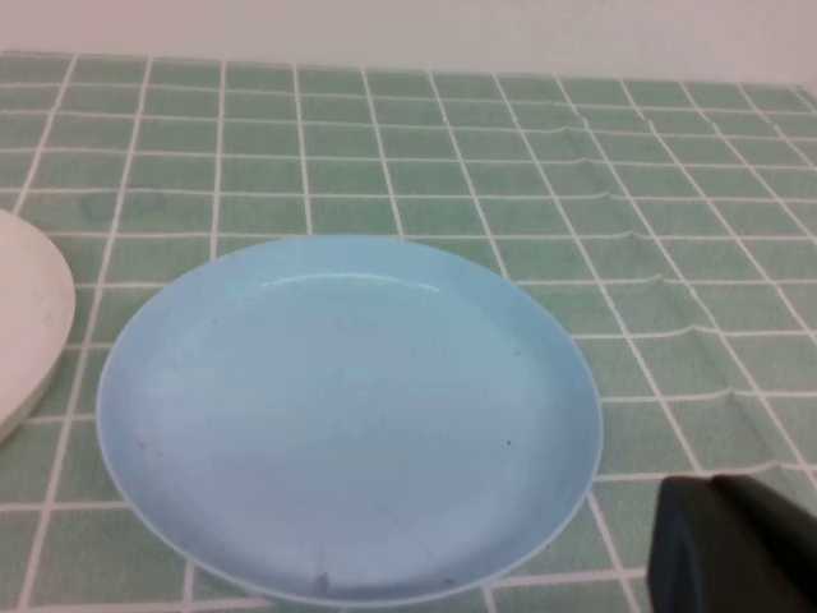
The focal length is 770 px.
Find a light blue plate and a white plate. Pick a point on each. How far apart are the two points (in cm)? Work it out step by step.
Light blue plate: pixel (350, 422), depth ≈ 30.1 cm
White plate: pixel (38, 300), depth ≈ 32.3 cm
Difference in the image plane ≈ 13.9 cm
Depth difference = 32.3 - 30.1 = 2.2 cm
Straight-line distance = √(difference in the image plane² + depth difference²) = √(13.9² + 2.2²) = 14.1 cm
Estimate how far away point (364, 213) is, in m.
0.405
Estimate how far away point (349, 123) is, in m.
0.468
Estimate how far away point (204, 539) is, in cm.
25.4
